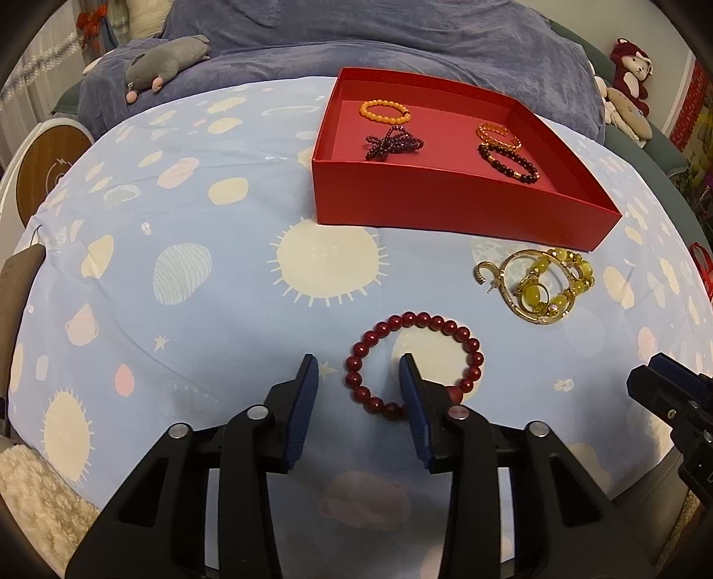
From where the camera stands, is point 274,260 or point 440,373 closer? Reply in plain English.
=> Point 440,373.
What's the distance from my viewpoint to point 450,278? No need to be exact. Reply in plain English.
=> Depth: 156 mm.
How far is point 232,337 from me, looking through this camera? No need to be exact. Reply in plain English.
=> Depth: 130 mm.
